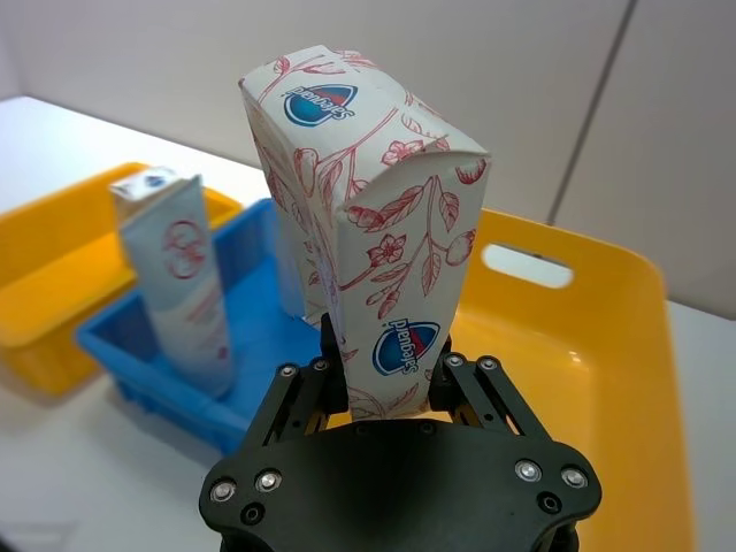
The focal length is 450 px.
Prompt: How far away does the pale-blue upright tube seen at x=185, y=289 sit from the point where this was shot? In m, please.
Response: 0.292

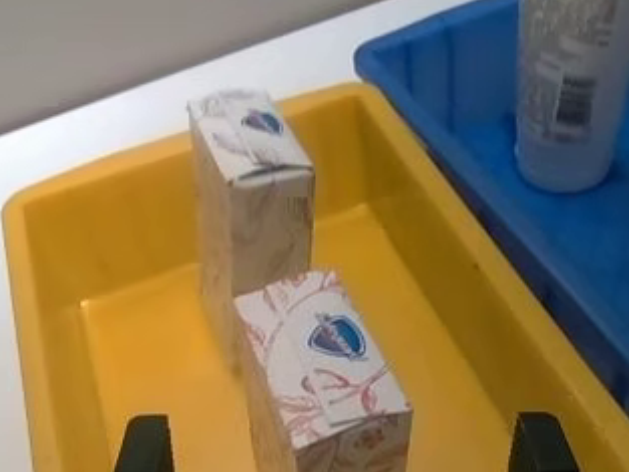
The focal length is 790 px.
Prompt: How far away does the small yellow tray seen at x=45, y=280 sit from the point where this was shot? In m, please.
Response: 0.336

